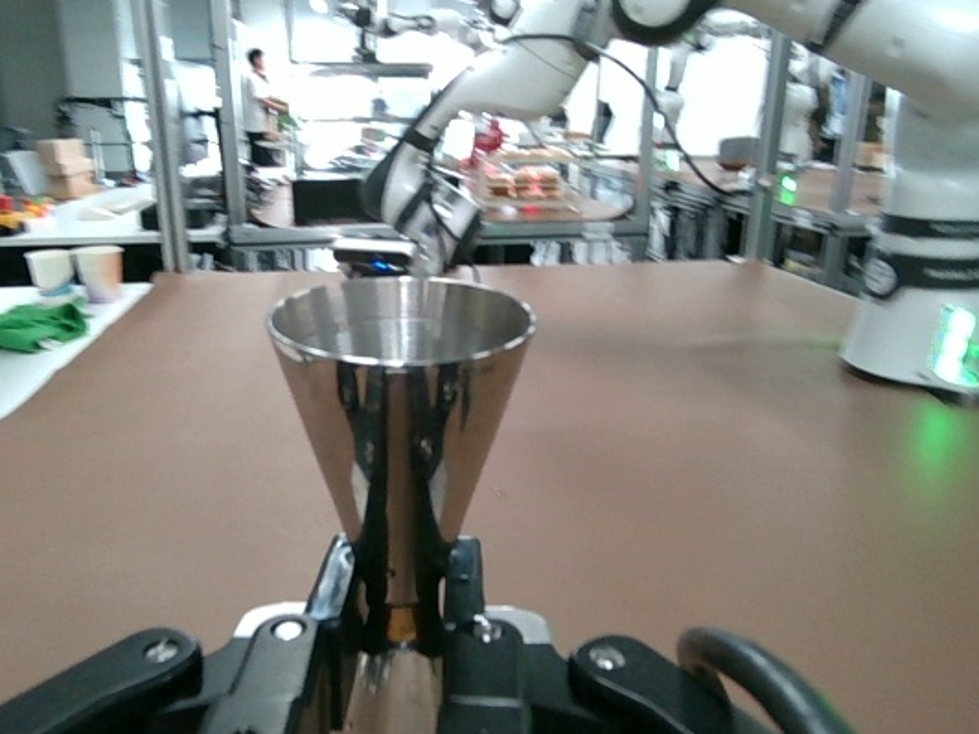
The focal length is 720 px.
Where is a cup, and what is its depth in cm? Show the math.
Location: (98, 262)
Edges: (97, 245), (97, 302)
Span in pixels = 302 - 245 = 57 px
Actual span ~ 9.6 cm
Depth = focal length * actual span / span in pixels = 720 * 9.6 / 57 = 121.3 cm
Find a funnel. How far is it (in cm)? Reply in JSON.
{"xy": [400, 367], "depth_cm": 10.8}
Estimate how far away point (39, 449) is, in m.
0.655
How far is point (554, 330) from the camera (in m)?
1.019
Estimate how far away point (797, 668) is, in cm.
39.6
